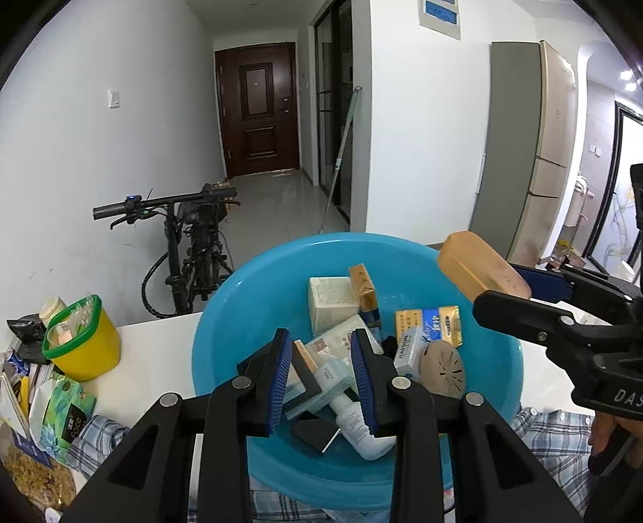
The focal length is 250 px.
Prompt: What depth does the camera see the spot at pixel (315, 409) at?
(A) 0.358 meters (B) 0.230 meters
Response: (B) 0.230 meters

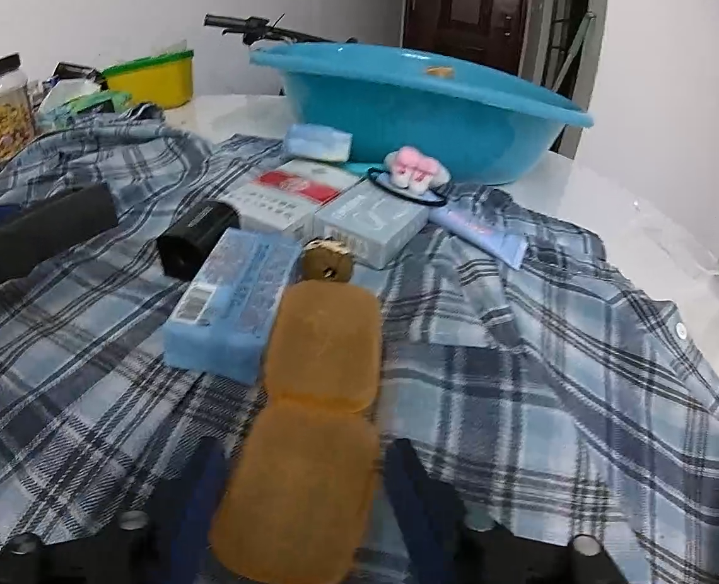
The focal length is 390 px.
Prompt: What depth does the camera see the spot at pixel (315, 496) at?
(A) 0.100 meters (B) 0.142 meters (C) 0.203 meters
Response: (A) 0.100 meters

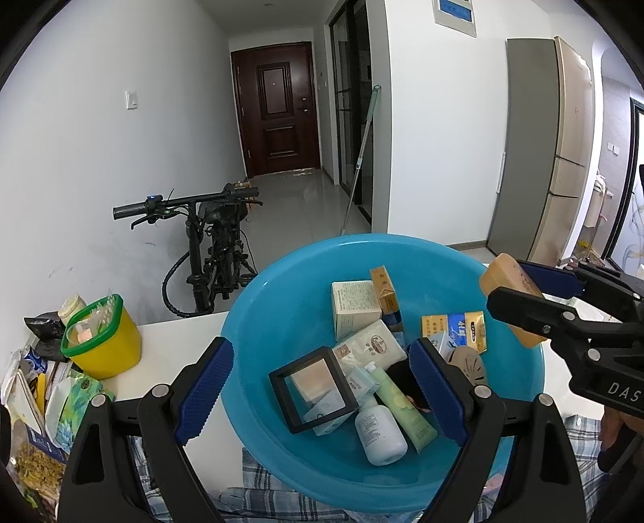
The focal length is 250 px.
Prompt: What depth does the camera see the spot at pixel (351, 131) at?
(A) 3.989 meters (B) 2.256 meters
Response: (B) 2.256 meters

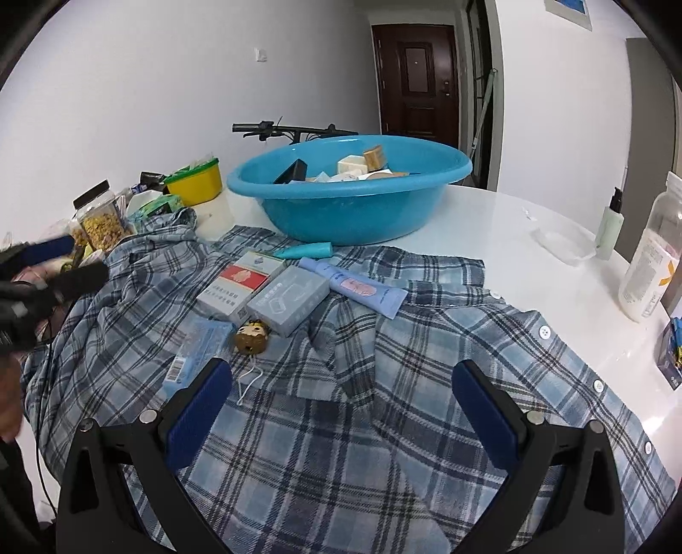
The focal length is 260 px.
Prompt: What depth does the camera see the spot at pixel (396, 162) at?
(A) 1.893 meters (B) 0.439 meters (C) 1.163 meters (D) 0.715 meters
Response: (B) 0.439 meters

